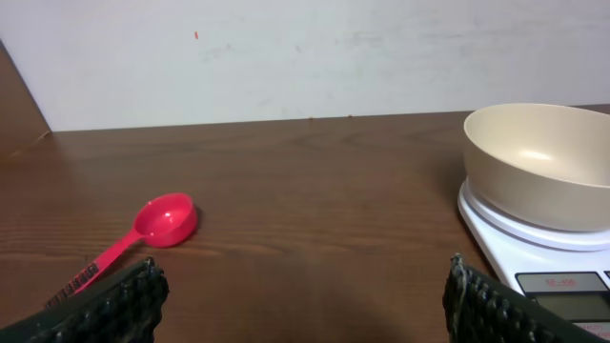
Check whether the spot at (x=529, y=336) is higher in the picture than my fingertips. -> No
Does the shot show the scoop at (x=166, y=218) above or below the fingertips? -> Above
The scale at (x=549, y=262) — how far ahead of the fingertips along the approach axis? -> Roughly 0.133 m
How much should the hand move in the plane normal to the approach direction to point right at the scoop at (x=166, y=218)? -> Left 0.163 m, down 0.133 m
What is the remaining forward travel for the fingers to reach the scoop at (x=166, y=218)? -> Roughly 0.225 m
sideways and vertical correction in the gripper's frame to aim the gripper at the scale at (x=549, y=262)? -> Right 0.210 m, down 0.114 m
